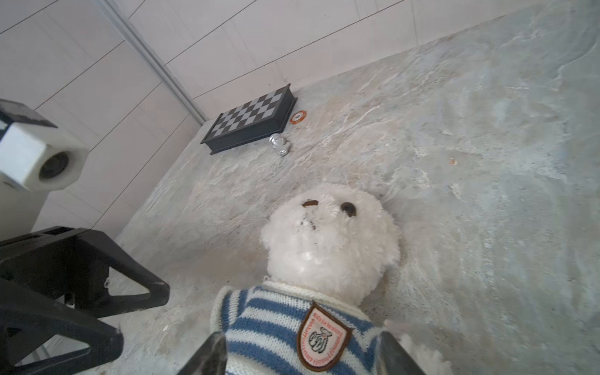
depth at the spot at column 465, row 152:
0.295 meters
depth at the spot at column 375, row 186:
0.327 meters
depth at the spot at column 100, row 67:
0.716 meters
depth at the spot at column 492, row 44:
0.392 meters
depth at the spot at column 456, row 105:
0.349 meters
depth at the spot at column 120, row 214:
0.729 meters
